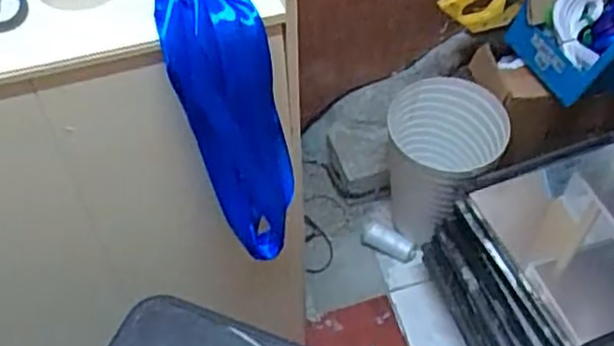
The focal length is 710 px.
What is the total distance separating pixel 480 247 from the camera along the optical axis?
119.3cm

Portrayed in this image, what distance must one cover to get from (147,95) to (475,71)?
878mm

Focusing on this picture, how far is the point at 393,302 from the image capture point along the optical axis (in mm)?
1427

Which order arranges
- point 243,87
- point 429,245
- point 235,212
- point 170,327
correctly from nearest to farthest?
1. point 170,327
2. point 243,87
3. point 235,212
4. point 429,245

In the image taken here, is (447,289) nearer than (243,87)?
No

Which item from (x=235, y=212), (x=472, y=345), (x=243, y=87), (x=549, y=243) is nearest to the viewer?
(x=243, y=87)

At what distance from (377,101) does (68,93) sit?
96.6cm

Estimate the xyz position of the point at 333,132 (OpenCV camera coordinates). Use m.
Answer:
(0.061, -0.094, 1.637)

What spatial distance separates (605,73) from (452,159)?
30.6cm

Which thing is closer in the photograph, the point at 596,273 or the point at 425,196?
the point at 425,196

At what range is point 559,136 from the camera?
1.338 meters

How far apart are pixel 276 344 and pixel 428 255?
2.629ft

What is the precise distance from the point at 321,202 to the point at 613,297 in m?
0.697

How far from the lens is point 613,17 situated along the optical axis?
1.289m

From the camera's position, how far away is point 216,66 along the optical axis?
2.410 feet

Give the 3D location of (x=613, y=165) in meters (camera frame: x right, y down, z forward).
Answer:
(0.578, -0.015, 1.315)

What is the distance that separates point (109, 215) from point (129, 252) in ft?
0.242

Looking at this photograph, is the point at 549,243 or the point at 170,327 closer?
the point at 170,327

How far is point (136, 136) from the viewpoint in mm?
768

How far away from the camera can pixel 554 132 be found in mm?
1338

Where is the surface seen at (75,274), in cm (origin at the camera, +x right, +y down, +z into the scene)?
(-30.8, 13.5, 95.8)

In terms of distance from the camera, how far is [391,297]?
143.8 centimetres

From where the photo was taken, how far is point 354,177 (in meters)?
1.518
